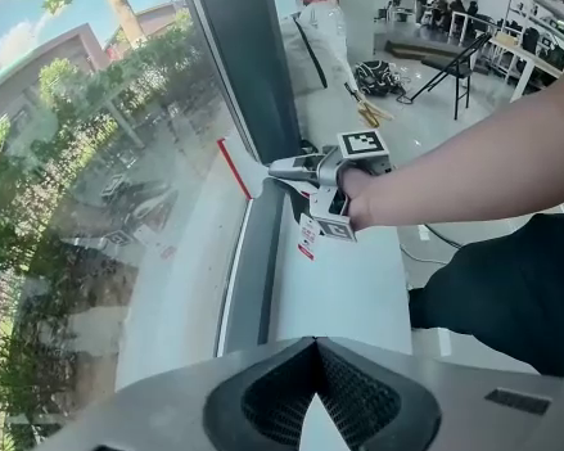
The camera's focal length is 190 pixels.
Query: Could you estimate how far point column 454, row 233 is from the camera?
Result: Approximately 73.0 cm.
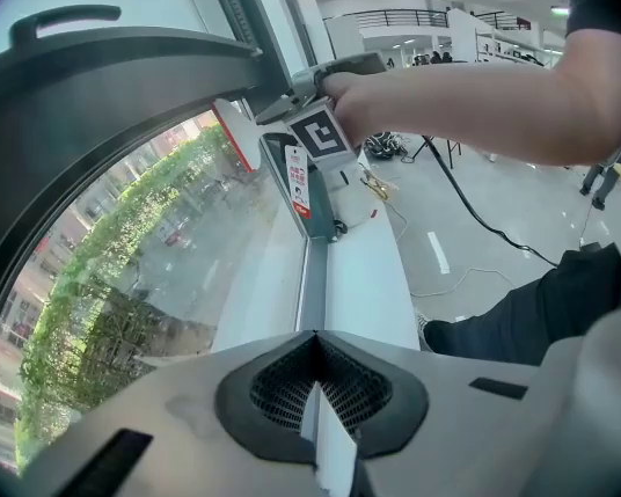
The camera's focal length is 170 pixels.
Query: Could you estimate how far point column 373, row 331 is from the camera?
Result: Approximately 50.2 cm.
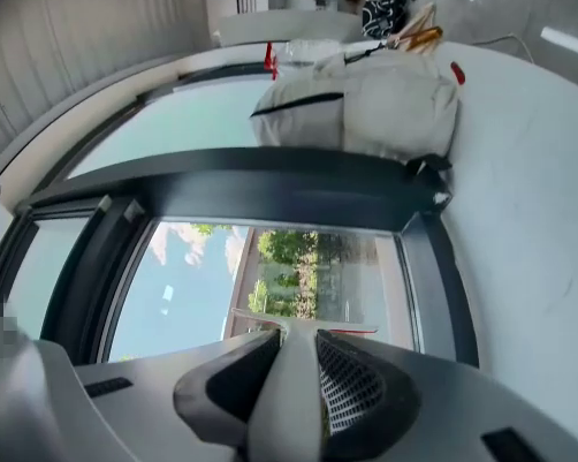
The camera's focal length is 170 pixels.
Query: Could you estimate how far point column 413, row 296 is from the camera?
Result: Approximately 25.3 cm.
